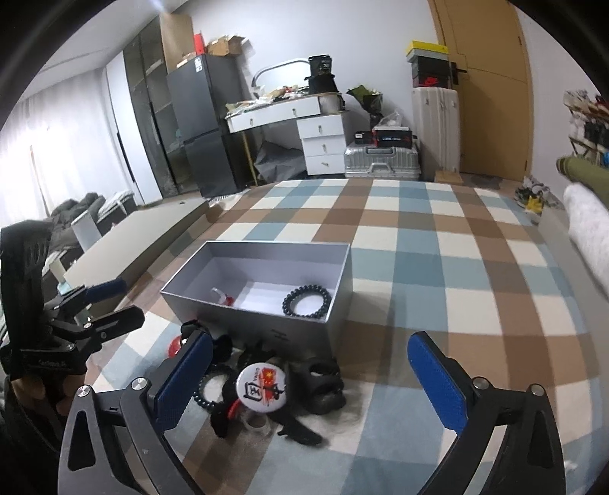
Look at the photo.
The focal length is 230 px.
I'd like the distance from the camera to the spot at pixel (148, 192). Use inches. 97.1
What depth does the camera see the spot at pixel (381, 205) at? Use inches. 16.7
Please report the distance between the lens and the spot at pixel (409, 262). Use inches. 11.2
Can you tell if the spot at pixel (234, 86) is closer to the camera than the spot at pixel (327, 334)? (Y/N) N
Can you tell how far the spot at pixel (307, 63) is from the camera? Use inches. 57.1
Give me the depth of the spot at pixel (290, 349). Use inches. 7.4
